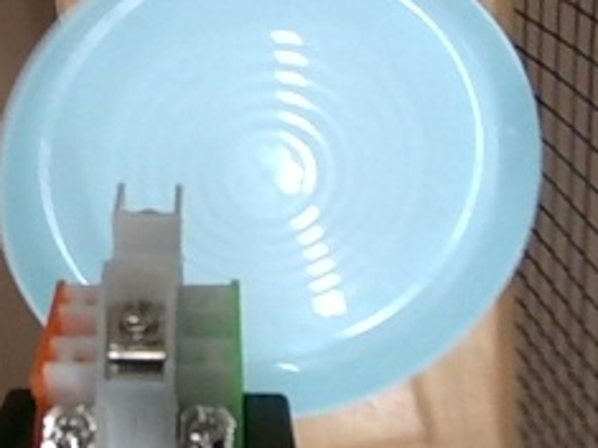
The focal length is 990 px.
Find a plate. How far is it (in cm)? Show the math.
Location: (296, 75)
Opposite edges: (32, 61), (523, 244)
Apparent span = √((523 - 32)² + (244 - 61)²) = 524 px
Physical span ≈ 18.4 cm
Depth = focal length × physical span / apparent span = 990 × 18.4 / 524 = 34.8 cm
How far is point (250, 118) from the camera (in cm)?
34.1
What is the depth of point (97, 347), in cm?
13.7
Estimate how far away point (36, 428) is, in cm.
14.4
